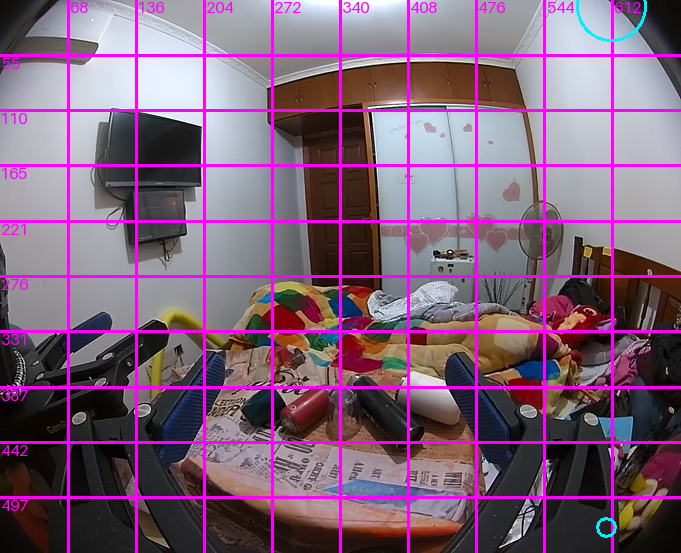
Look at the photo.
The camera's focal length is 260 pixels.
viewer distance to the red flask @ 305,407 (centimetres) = 47.2
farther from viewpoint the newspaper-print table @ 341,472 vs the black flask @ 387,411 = black flask
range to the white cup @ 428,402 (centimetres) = 43.6
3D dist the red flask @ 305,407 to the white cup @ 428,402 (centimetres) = 23.6
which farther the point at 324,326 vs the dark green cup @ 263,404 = point at 324,326
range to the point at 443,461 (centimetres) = 34.8
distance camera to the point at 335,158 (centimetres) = 284.9
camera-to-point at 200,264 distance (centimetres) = 164.5
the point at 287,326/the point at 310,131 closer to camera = point at 287,326
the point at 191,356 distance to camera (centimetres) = 153.3
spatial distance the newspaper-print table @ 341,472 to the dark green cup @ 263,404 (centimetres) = 21.2
